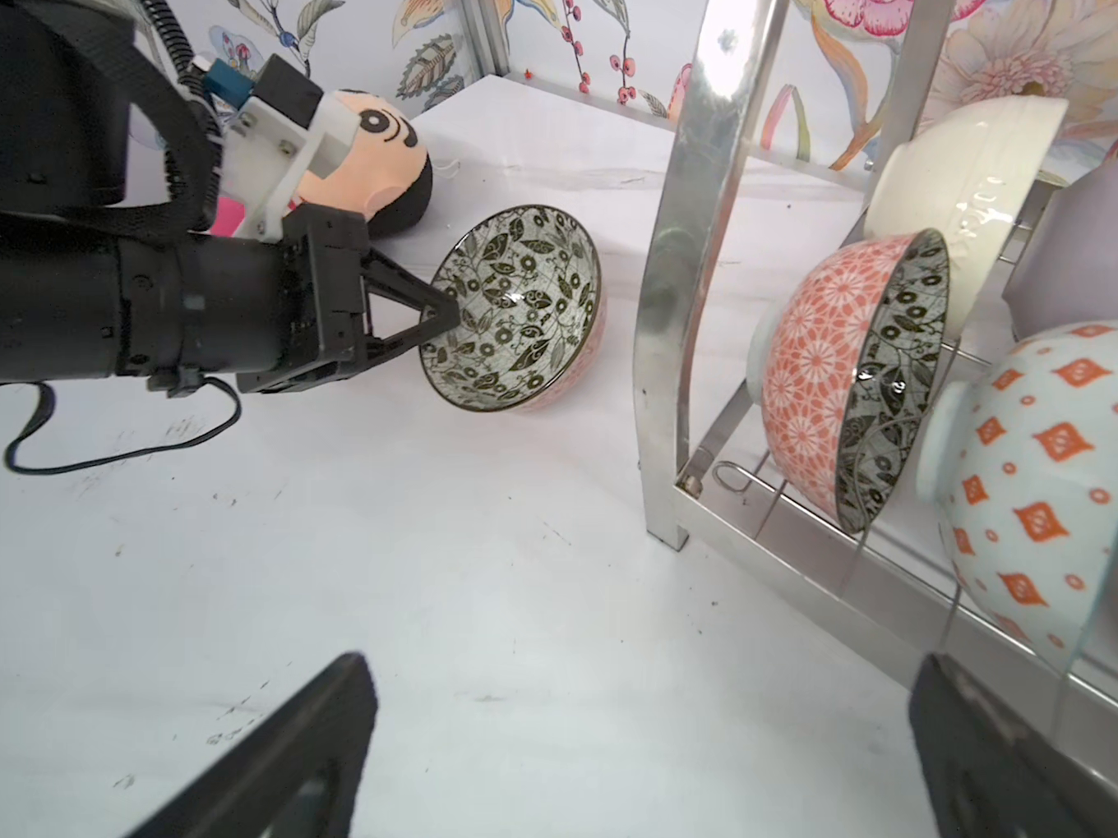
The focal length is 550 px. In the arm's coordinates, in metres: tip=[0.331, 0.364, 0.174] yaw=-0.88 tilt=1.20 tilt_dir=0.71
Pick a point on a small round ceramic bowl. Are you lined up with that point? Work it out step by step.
Small round ceramic bowl: at (523, 273)
Where the gripper would land if lowered straight down: (662, 802)
Offset right in the image ≈ -0.078 m
Offset up in the image ≈ 0.258 m
Image right, in the arm's axes = (cos(yaw), sin(yaw)) = (cos(-0.88), sin(-0.88)) = (0.637, -0.771)
Image up, in the arm's axes = (-sin(yaw), cos(yaw)) = (0.771, 0.637)
Move = offset right × image right + offset up × image up = -0.078 × (0.637, -0.771) + 0.258 × (0.771, 0.637) = (0.149, 0.224) m
New position = tip + move = (0.331, 0.364) + (0.149, 0.224) = (0.480, 0.588) m
Length of the move = √(0.149² + 0.224²) = 0.269 m
Lined up (within 0.02 m)? 0.269 ≥ 0.02, so no
